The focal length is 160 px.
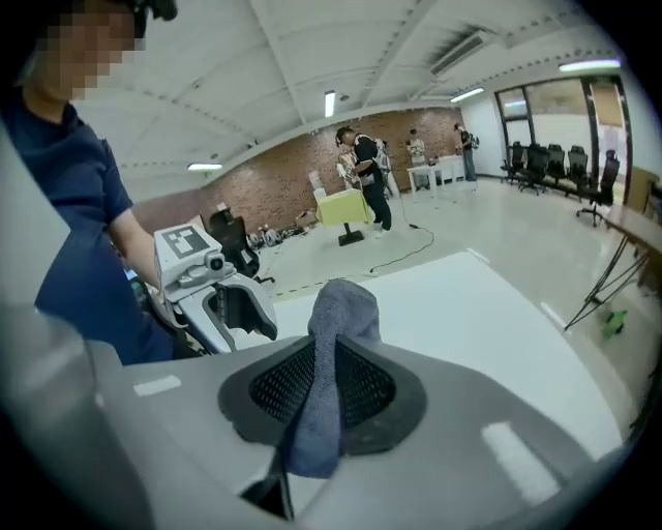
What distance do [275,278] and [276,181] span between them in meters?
3.31

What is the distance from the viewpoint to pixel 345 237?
2529 mm

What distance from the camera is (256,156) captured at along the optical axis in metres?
3.90

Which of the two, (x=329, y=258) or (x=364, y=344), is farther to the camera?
(x=329, y=258)

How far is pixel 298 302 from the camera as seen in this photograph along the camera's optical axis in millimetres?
388

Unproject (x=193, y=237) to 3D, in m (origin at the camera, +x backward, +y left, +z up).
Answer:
(-0.185, 0.193, 0.033)

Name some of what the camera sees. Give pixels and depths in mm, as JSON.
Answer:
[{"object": "dark blue-grey cloth", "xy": [334, 310], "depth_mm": 113}]

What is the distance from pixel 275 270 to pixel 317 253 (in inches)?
30.54

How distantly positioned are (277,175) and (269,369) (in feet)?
16.54

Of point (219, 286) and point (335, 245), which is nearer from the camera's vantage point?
point (219, 286)

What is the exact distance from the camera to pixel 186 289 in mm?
152

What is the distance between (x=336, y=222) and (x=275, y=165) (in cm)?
338.7

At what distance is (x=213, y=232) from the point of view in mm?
1515

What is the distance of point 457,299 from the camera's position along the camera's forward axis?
233 millimetres

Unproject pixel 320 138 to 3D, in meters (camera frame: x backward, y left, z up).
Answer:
(-3.703, 0.218, 3.379)

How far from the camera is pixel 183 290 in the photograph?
0.15 meters

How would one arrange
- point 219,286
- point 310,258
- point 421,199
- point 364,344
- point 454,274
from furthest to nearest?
1. point 421,199
2. point 310,258
3. point 454,274
4. point 219,286
5. point 364,344

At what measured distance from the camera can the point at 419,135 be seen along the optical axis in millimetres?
3382
